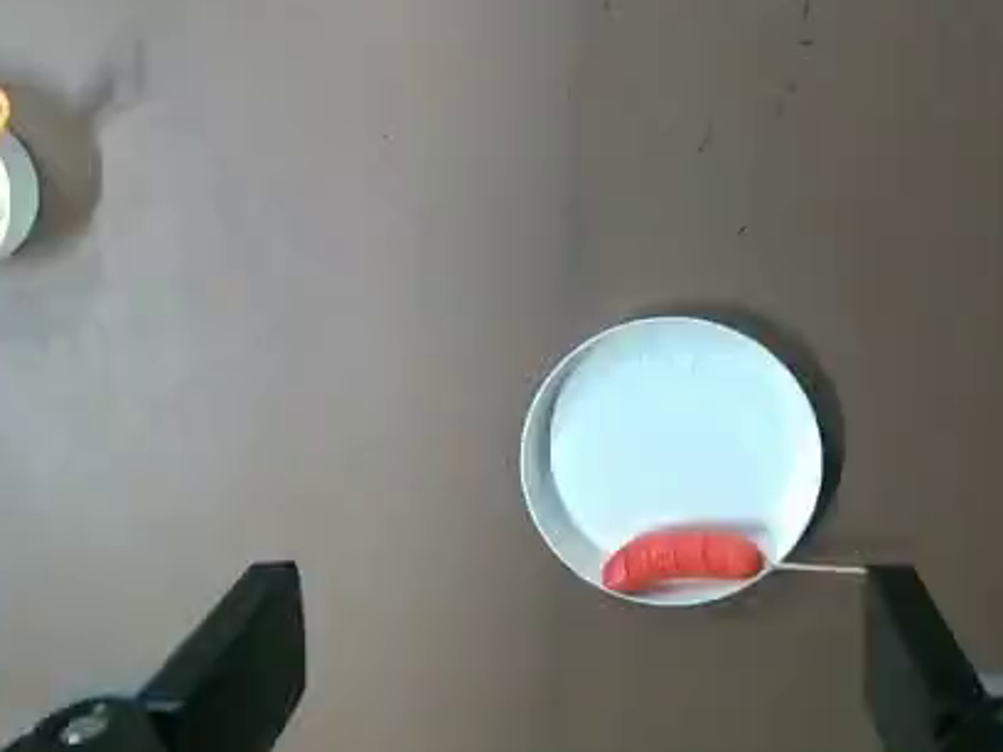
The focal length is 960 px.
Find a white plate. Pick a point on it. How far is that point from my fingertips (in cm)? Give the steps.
Where the fingertips would meet: pixel (590, 573), depth ≈ 15.6 cm
White plate: pixel (669, 421), depth ≈ 58.9 cm
Ahead = object depth - fingertip depth = 58.9 - 15.6 = 43.3 cm
Right of the fingertips ≈ 2.5 cm
Down from the fingertips ≈ 5.8 cm
Straight-line distance = √(ahead² + right² + down²) = √(43.3² + 2.5² + 5.8²) = 43.8 cm
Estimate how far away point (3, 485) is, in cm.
61.3
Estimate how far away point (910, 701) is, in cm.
11.1
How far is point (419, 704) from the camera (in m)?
0.62
